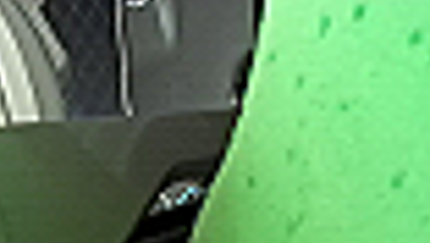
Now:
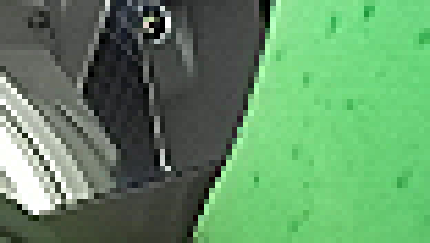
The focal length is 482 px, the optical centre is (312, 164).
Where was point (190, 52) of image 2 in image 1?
[169, 19]
